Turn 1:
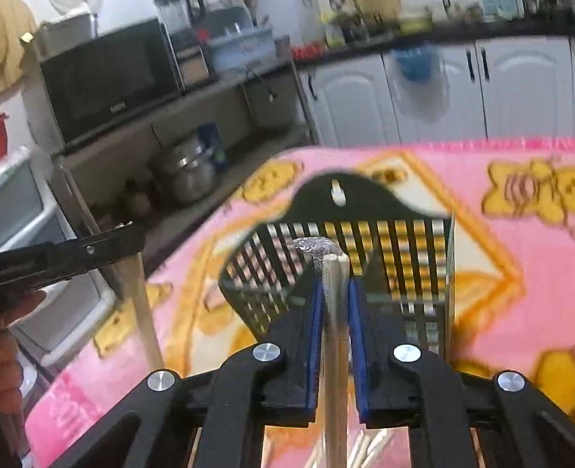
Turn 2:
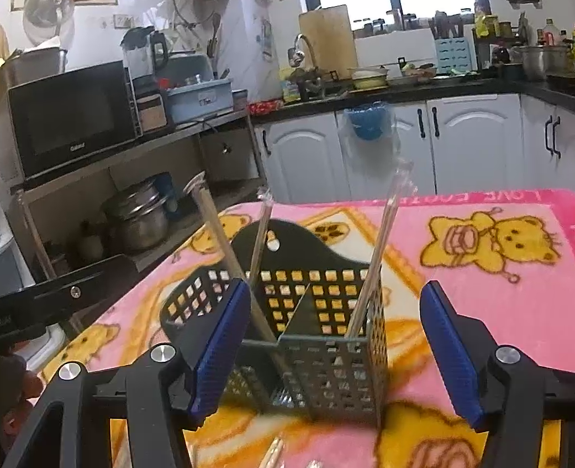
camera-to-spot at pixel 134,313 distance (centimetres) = 50
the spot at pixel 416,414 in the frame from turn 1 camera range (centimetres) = 6
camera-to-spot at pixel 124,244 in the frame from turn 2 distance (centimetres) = 112
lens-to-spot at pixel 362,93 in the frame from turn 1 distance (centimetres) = 142
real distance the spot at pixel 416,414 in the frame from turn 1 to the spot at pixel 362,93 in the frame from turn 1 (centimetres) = 155
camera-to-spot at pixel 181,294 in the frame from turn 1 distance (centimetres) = 47
